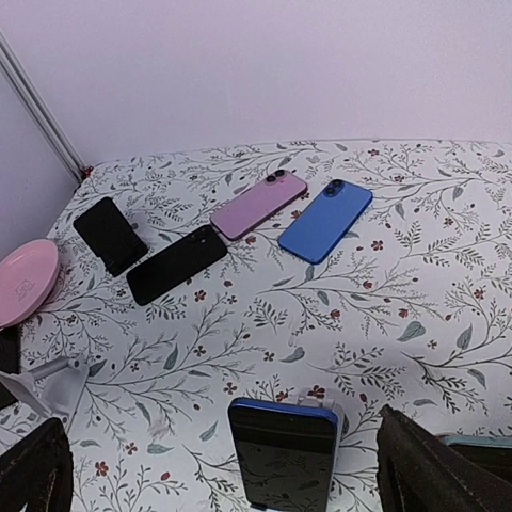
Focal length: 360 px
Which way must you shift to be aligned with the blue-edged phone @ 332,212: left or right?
Right!

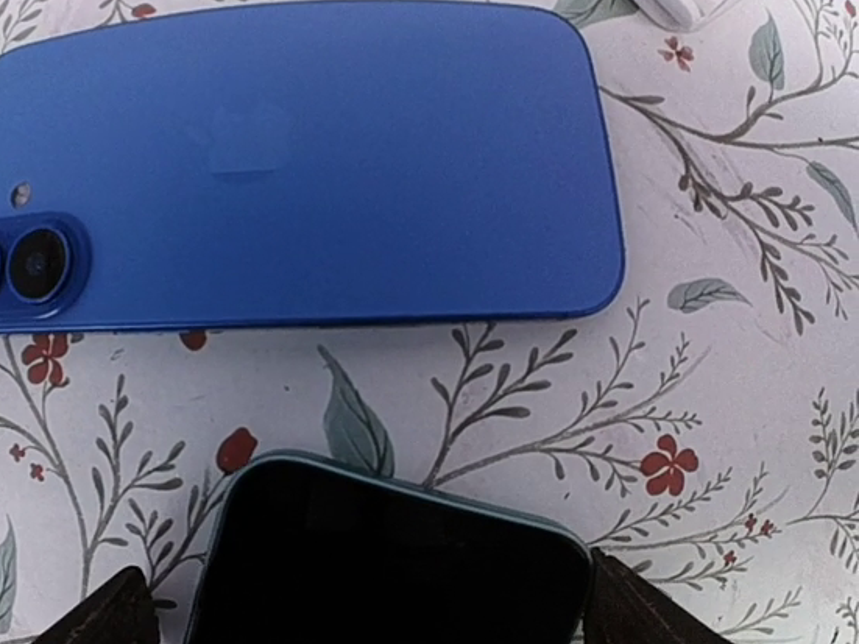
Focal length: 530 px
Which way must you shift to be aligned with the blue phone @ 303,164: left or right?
Left!

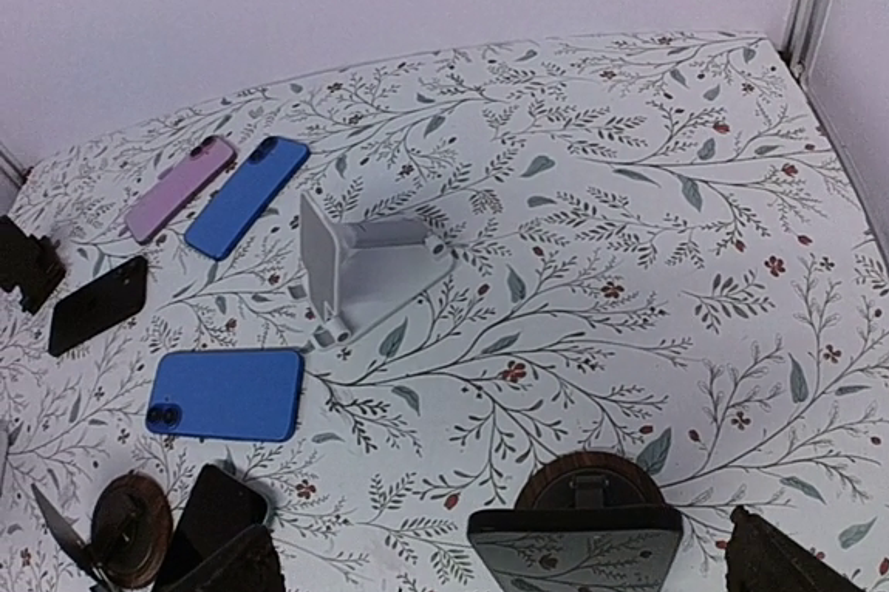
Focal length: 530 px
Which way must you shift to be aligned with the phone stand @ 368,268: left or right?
Left!

